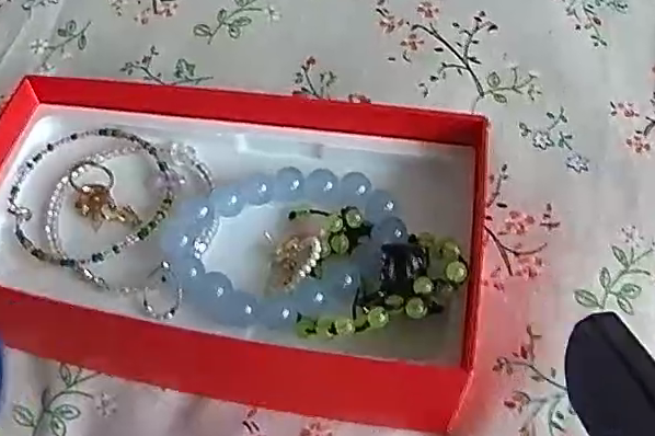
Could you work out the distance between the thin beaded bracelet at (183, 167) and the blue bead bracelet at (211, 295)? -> Looks like 2.3 in.
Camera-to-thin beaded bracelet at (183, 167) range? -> Looks like 9.7 in.
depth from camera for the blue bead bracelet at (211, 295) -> About 8.0 in from the camera.
